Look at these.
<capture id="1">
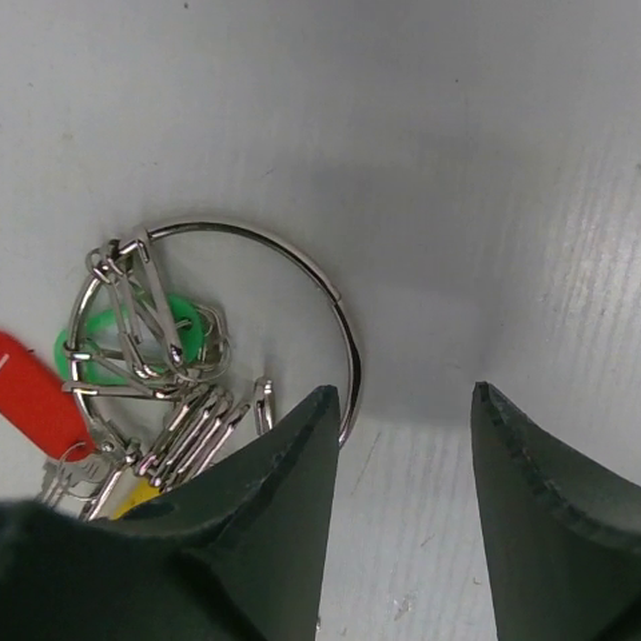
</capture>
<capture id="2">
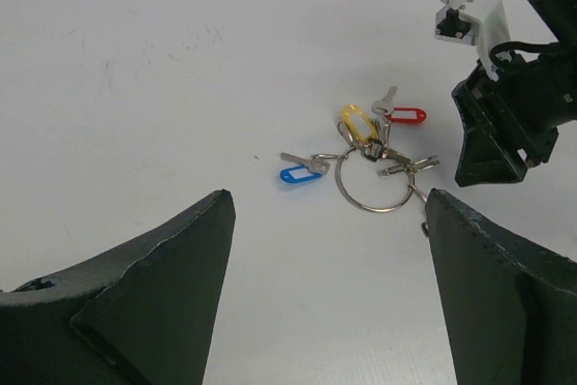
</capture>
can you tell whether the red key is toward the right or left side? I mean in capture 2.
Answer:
Right
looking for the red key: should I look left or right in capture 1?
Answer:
Left
